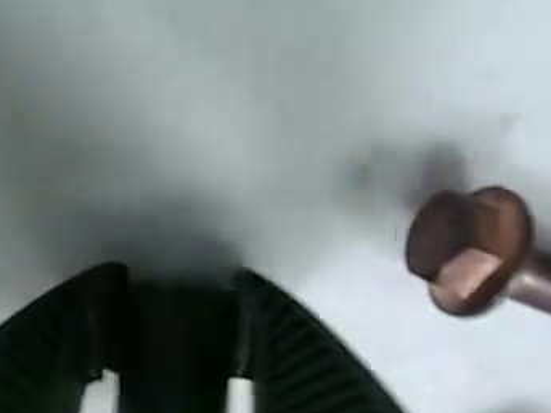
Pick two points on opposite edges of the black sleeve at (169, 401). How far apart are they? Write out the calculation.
Real span ~ 1.9 cm
Edge pixels: (120, 396), (225, 407)
Span in the image = sqrt((225 - 120)**2 + (407 - 396)**2) = 106 px
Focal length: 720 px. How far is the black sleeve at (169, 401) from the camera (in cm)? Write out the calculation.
Depth = focal length * real span / span in the image = 720 * 1.9 / 106 = 12.9 cm
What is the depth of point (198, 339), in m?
0.128
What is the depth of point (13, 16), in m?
0.119
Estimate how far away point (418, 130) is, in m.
0.127
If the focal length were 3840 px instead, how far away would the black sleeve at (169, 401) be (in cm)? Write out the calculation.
Depth = focal length * real span / span in the image = 3840 * 1.9 / 106 = 68.8 cm
